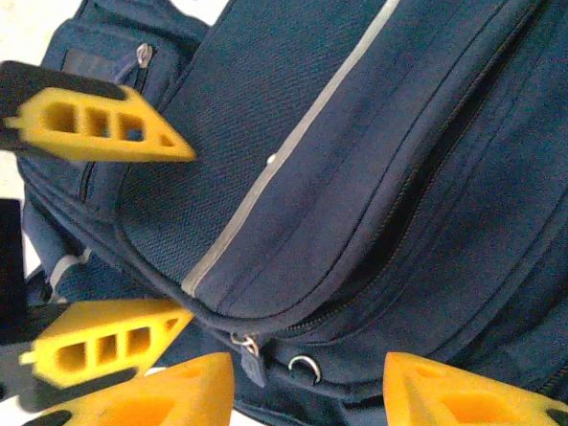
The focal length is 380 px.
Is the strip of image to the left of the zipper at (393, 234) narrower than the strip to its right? No.
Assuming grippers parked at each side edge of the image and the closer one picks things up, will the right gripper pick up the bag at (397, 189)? Yes.
